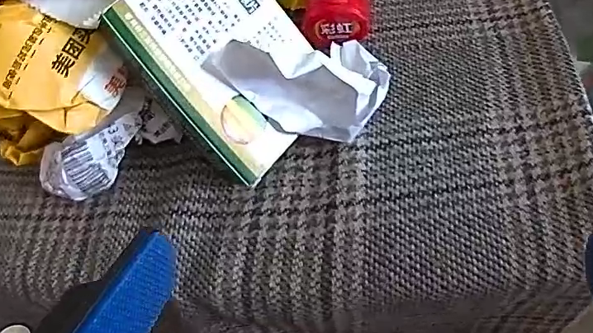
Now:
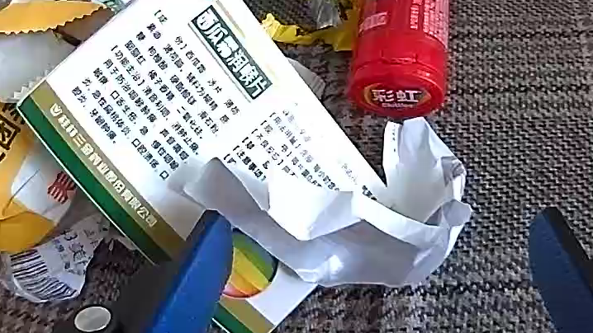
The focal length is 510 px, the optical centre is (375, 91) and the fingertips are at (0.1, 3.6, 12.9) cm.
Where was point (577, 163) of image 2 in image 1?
[465, 65]
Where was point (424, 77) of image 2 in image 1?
[355, 12]
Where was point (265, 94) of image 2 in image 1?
[256, 11]
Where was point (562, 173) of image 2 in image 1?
[455, 72]
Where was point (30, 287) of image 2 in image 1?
[76, 176]
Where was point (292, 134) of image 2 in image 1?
[274, 37]
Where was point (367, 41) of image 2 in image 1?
out of view
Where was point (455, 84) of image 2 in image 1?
[376, 25]
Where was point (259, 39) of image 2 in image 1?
out of view
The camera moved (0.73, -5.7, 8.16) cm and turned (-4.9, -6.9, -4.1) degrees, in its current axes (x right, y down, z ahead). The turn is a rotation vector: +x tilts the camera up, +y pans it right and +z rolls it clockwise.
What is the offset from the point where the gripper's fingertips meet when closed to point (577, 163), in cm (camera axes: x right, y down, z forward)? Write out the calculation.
In image 1: (465, 65)
Lens distortion: large, but it has little effect on this depth
Corrected for the turn = (465, 65) rotated by (4.9, 6.9, 4.1) degrees = (534, 29)
Parallax in y = 29 - 163 = -134 px
Pixels from centre = 29 - 91 = -62 px
Depth = (focal length * move down - pixels from centre * move ahead) / parallax = (510 * (-5.7) - (-62) * 8.16) / (-134) = (-2907 - (-505.92)) / (-134) = -2401.08 / (-134) = 17.9 cm
Right of the camera ~ 7.6 cm
Down from the camera ~ 2.7 cm
Offset = (right, down, depth) - fingertips = (7.6, 2.7, 17.9) - (0.1, 3.6, 12.9) = (7.5, -0.9, 5.0) cm
Between the fingers? no
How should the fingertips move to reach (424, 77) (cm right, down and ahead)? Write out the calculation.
In image 1: (355, 12)
Lens distortion: small
Corrected for the turn = (355, 12) rotated by (4.9, 6.9, 4.1) degrees = (424, -33)
Parallax in y = -33 - 77 = -110 px
Pixels from centre = -33 - 91 = -124 px
Depth = (focal length * move down - pixels from centre * move ahead) / parallax = (510 * (-5.7) - (-124) * 8.16) / (-110) = (-2907 - (-1011.84)) / (-110) = -1895.16 / (-110) = 17.2 cm
Right of the camera = (x - centre x) * depth / focal length = (424 - 375) * 17.2 / 510 = 1.7 cm
Down from the camera = (y - centre y) * depth / focal length = (77 - 91) * 17.2 / 510 = -0.5 cm
Offset = (right, down, depth) - fingertips = (1.7, -0.5, 17.2) - (0.1, 3.6, 12.9) = (1.6, -4.1, 4.3) cm
Between the fingers? no
